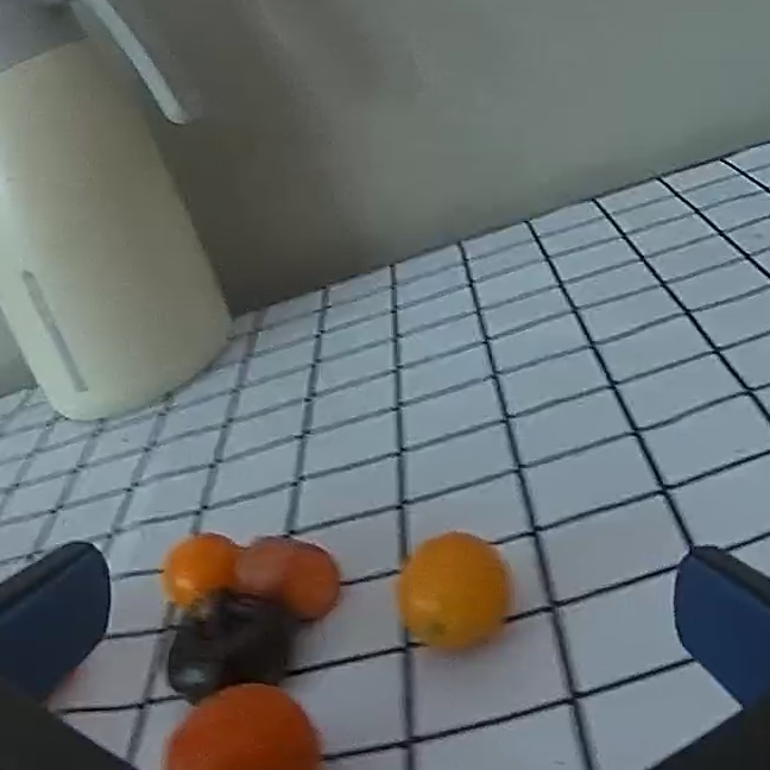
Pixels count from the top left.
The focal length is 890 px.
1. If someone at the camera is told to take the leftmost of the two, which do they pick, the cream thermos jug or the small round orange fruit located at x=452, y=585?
The cream thermos jug
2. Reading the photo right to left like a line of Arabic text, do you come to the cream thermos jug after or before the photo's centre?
After
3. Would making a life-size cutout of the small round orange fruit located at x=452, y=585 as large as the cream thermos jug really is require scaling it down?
No
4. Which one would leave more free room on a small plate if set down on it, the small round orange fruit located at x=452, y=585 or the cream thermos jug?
The small round orange fruit
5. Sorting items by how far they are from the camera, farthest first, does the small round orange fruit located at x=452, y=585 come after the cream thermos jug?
Yes
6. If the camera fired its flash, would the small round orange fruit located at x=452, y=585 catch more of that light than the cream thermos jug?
Yes
